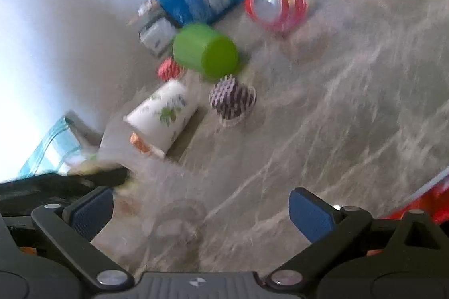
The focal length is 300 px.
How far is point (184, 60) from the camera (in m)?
0.416
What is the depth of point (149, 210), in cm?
33.0
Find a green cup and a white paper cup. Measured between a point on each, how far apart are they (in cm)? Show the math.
Green cup: pixel (201, 49), depth ≈ 37.8 cm
White paper cup: pixel (159, 119), depth ≈ 35.5 cm
Gap in the image plane ≈ 10.4 cm
Depth gap = 37.8 - 35.5 = 2.3 cm
Distance = sqrt(gap in the image plane^2 + depth gap^2) = sqrt(10.4^2 + 2.3^2) = 10.7 cm
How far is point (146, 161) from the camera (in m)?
0.416
